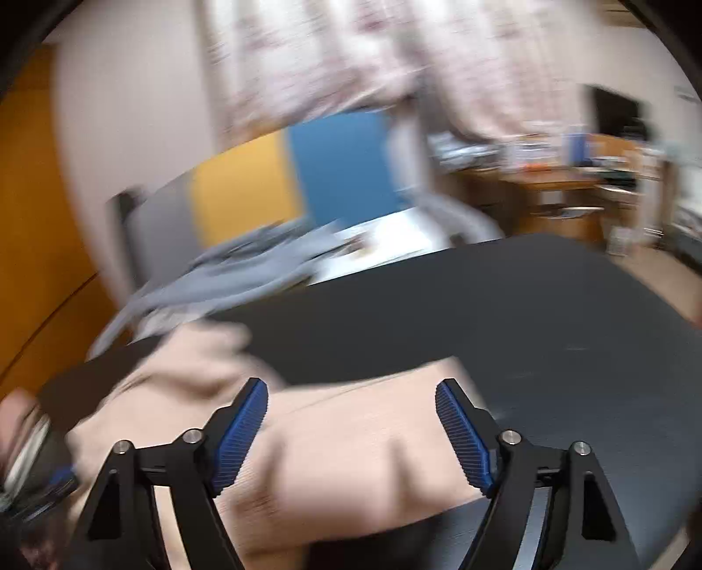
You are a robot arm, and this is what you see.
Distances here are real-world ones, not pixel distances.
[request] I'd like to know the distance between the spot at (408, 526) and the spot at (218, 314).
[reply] Best guess: 0.475 m.
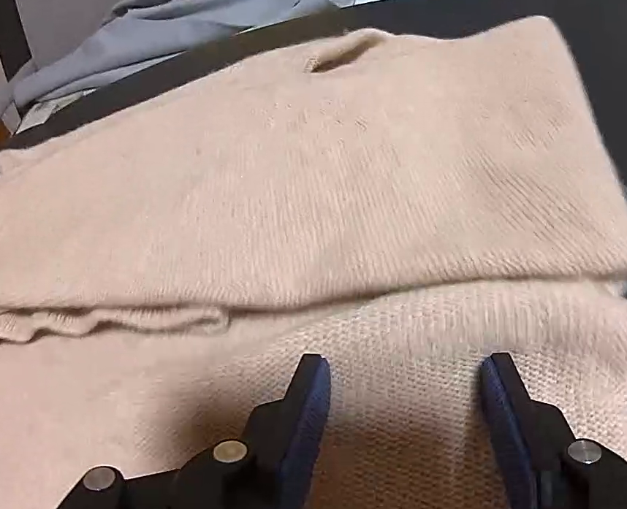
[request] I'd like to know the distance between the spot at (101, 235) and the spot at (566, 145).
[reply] Best guess: 0.186 m.
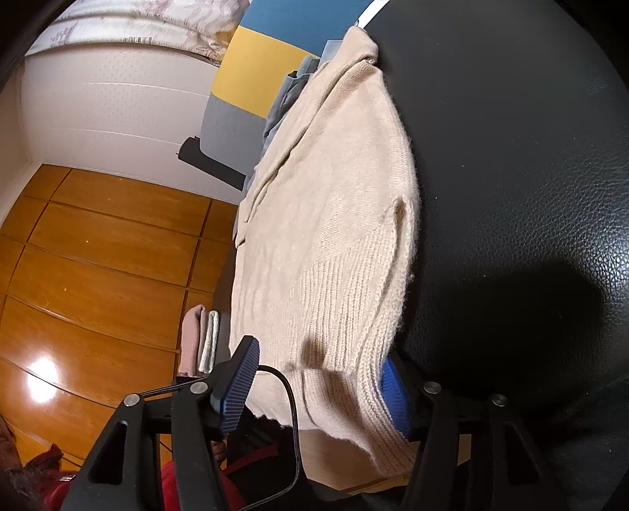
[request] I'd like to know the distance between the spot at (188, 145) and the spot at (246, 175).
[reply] Best guess: 0.449 m.
